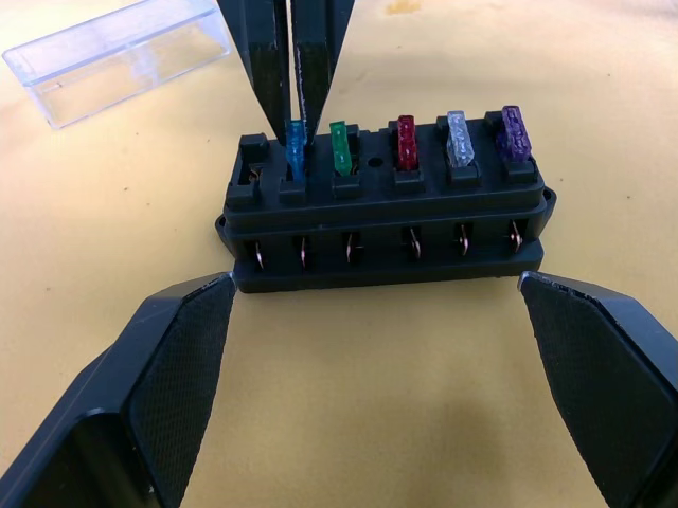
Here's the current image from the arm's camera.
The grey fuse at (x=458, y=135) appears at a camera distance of 4.7 in.
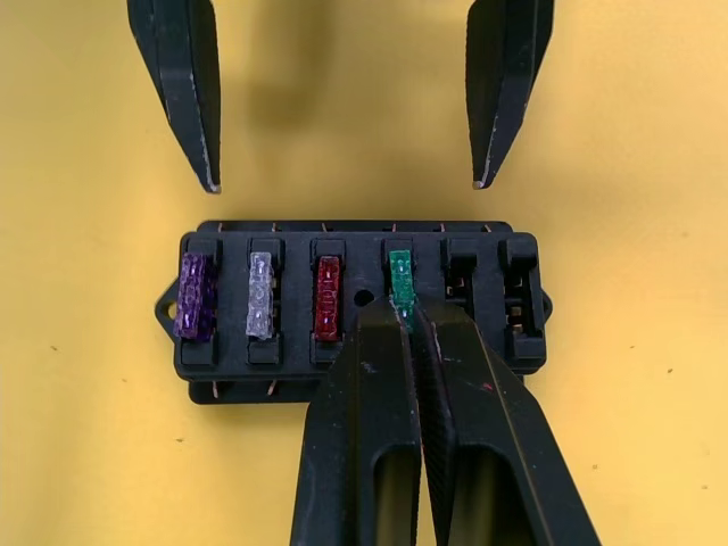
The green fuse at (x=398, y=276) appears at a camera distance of 4.1 in.
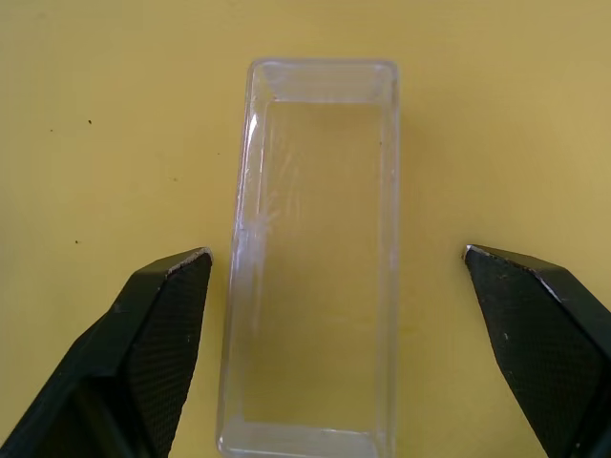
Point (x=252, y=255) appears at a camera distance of 4.0 in.
